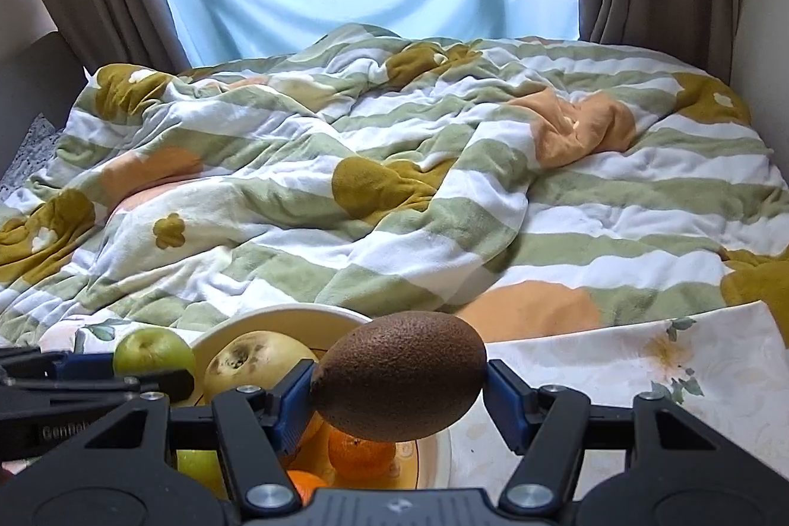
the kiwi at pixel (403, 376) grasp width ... 5 centimeters.
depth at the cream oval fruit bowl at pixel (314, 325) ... 26 centimeters.
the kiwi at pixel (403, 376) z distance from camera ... 11 centimeters.
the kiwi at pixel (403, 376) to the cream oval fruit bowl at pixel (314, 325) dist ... 16 centimeters.
